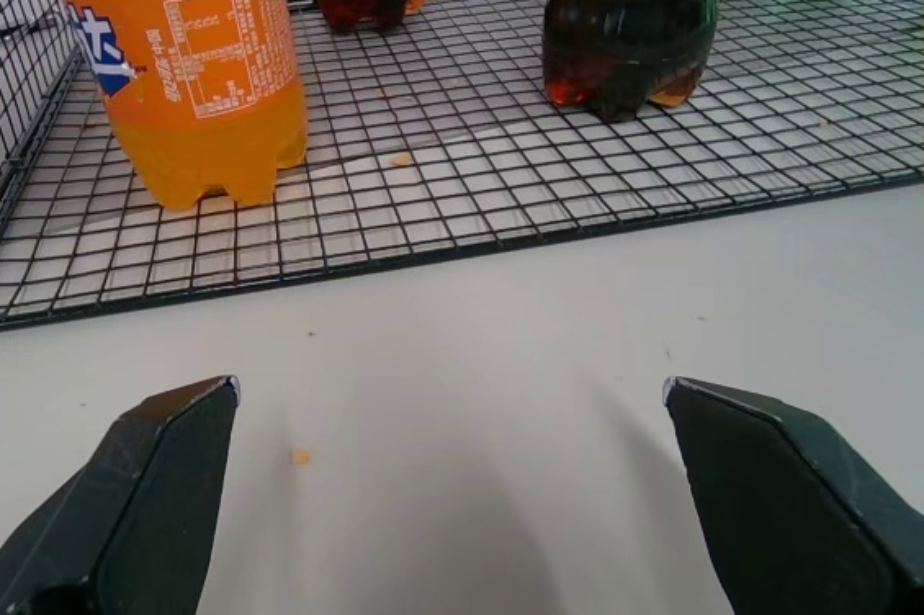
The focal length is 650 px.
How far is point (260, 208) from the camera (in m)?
0.228
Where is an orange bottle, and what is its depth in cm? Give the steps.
Pixel: (190, 87)
Edge pixels: (100, 92), (297, 79)
Span in the image = √((297 - 100)² + (92 - 79)²) = 197 px
Real span ≈ 6.2 cm
Distance = focal length · real span / span in the image = 650 · 6.2 / 197 = 20.5 cm
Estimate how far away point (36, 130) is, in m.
0.286
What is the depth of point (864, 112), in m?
0.246
